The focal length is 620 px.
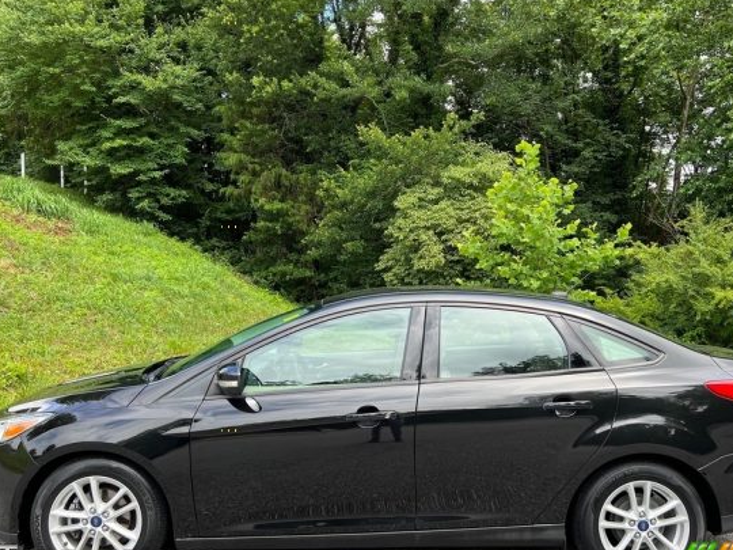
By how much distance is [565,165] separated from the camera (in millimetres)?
21234

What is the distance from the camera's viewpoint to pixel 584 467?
10.3ft

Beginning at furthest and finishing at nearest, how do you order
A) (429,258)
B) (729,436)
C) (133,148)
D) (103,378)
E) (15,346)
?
(133,148) > (429,258) > (15,346) > (103,378) > (729,436)

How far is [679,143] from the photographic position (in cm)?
1795

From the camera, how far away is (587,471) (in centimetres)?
316

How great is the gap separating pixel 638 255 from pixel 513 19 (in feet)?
36.9

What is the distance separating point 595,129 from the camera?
21.3 meters

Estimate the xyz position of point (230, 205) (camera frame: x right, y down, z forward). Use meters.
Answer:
(-4.85, -2.46, 22.37)

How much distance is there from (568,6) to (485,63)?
309cm

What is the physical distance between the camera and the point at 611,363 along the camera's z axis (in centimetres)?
331

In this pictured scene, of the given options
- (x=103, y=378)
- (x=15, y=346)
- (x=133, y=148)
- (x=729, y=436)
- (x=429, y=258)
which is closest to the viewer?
(x=729, y=436)

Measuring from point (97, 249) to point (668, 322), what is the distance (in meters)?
11.5

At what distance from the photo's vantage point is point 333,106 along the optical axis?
806 inches

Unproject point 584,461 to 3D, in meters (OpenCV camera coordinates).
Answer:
(1.11, 0.95, 3.15)

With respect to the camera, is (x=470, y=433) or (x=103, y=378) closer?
(x=470, y=433)

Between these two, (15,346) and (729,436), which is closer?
(729,436)

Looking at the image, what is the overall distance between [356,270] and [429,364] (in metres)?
15.8

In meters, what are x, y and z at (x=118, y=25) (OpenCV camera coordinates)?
(-7.49, -7.56, 19.16)

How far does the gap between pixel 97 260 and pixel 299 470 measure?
36.1 feet

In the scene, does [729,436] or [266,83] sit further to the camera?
[266,83]

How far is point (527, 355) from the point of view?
3352 mm

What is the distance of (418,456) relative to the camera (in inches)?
125

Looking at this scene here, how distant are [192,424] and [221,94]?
20.6m
